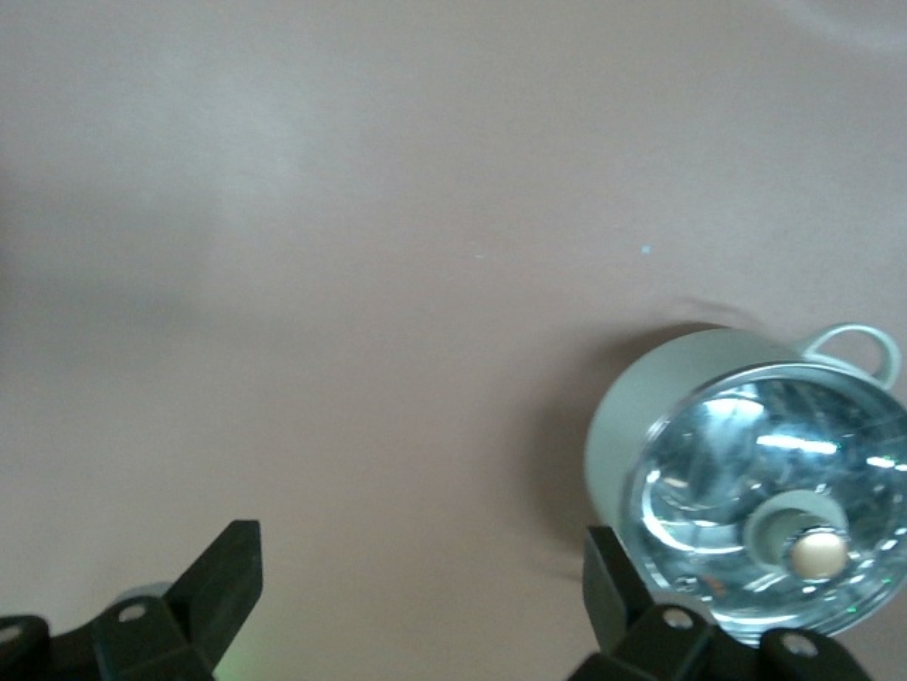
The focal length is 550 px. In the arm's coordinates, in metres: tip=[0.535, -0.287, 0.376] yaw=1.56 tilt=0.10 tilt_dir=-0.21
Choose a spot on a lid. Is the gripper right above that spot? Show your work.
Lid: pixel (763, 511)
Spot straight below the gripper: (454, 339)
Offset right in the picture ≈ 0.222 m
Offset up in the picture ≈ -0.102 m
Picture right, in the arm's axes = (cos(yaw), sin(yaw)) = (cos(1.56), sin(1.56)) = (0.011, 1.000)
Picture up, in the arm's axes = (-sin(yaw), cos(yaw)) = (-1.000, 0.011)
Move = offset right · picture right + offset up · picture up = 0.222 · (0.011, 1.000) + (-0.102) · (-1.000, 0.011) = (0.104, 0.221) m
Goal = tip + move = (0.535, -0.287) + (0.104, 0.221) = (0.639, -0.066) m
Distance to move = √(0.104² + 0.221²) = 0.244 m
Lined up (within 0.02 m)? 0.244 ≥ 0.02, so no
